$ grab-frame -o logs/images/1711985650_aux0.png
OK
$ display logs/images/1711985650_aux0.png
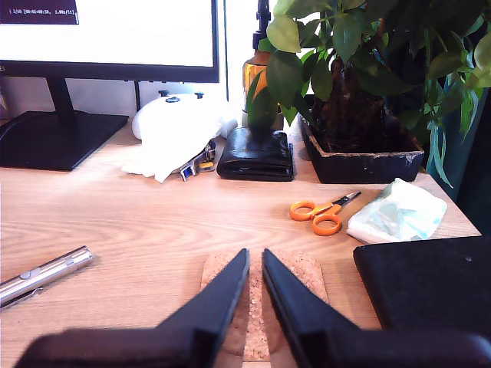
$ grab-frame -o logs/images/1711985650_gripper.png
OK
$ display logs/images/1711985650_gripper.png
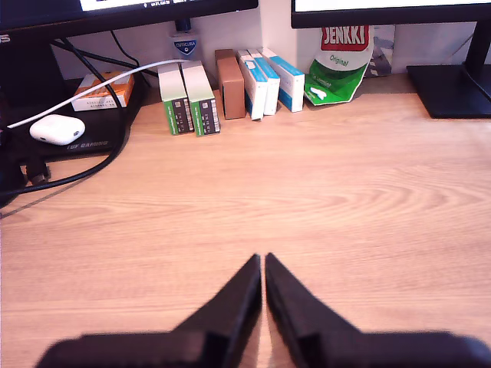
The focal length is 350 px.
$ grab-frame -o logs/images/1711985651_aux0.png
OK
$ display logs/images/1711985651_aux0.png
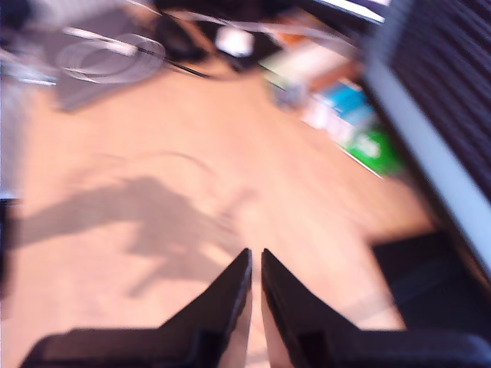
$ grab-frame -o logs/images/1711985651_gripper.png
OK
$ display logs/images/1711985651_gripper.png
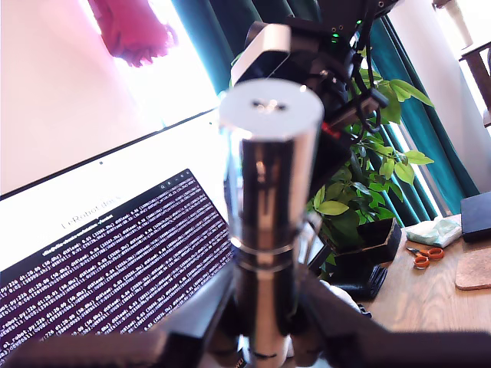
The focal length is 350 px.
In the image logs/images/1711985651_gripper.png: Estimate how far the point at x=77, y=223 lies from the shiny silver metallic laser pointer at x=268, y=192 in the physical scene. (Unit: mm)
about 395 millimetres

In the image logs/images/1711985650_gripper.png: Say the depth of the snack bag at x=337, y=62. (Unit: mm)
about 547 millimetres

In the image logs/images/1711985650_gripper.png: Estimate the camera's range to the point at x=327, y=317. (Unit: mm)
about 85 millimetres

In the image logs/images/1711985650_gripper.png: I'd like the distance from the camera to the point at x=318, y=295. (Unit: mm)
about 252 millimetres

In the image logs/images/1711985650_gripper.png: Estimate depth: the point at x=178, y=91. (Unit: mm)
about 447 millimetres

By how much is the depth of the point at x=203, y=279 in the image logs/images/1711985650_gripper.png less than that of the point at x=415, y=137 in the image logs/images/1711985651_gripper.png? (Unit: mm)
1880 millimetres

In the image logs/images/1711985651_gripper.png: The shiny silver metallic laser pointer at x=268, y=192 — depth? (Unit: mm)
about 70 millimetres

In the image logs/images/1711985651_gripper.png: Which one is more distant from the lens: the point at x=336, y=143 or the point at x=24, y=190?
the point at x=24, y=190

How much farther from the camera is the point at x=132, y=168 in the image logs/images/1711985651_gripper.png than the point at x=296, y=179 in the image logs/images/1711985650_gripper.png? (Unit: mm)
104 millimetres

